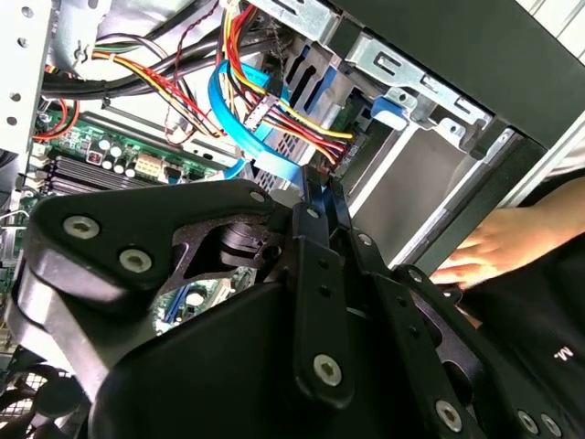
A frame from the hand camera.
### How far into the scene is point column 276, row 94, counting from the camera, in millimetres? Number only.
146

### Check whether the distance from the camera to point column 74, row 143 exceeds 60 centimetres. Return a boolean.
false

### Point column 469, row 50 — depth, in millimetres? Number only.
144

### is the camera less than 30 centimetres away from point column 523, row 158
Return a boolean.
true

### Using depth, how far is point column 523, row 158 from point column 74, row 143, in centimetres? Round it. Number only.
31

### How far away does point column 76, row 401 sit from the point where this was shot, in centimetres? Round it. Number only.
32

